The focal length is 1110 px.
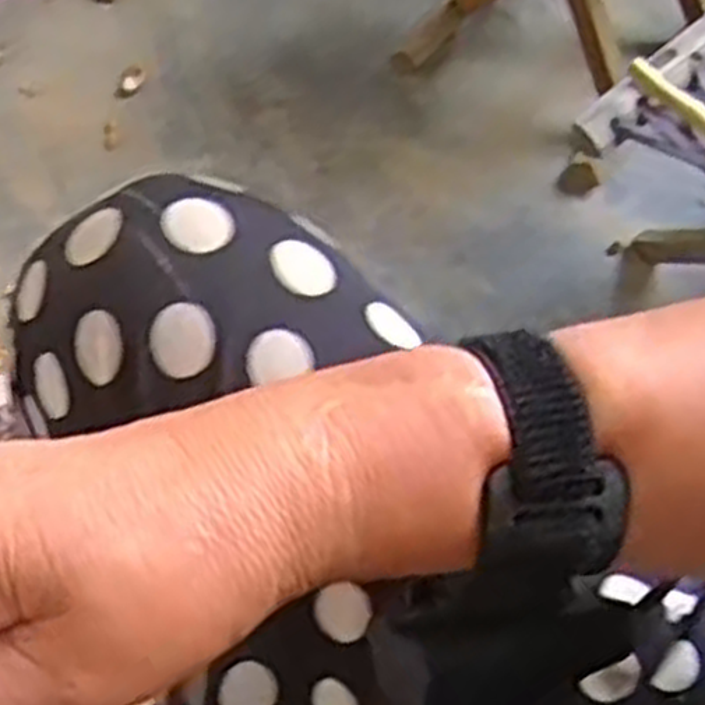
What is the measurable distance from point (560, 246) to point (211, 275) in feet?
2.303

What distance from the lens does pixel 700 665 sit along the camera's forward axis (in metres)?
0.371

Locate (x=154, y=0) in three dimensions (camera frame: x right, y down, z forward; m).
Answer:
(-0.206, -0.365, 1.156)

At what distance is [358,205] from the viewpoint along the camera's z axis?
1.076 metres

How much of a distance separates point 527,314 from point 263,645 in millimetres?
688

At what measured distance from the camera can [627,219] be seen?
1107 mm

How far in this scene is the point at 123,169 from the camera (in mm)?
1069

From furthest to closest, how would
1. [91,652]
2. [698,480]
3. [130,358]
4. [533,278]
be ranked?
1. [533,278]
2. [130,358]
3. [698,480]
4. [91,652]

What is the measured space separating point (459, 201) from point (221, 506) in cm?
86.7

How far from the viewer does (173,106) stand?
1.106m

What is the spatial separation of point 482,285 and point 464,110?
19.1 centimetres

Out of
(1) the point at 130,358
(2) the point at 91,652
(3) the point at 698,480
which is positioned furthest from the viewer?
(1) the point at 130,358

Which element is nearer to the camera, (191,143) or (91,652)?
(91,652)

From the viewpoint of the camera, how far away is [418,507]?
25.5 centimetres

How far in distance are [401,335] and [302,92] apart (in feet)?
2.524

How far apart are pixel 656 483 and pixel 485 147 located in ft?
2.834

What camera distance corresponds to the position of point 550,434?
0.863ft

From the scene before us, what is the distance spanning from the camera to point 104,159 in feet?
3.501

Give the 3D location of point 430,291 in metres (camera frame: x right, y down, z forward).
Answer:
(0.074, -0.058, 1.052)

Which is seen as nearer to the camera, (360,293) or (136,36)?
(360,293)

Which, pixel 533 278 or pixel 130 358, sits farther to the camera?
pixel 533 278

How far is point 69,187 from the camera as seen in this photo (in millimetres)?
1054

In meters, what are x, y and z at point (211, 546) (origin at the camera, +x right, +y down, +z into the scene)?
(-0.030, 0.042, 0.236)
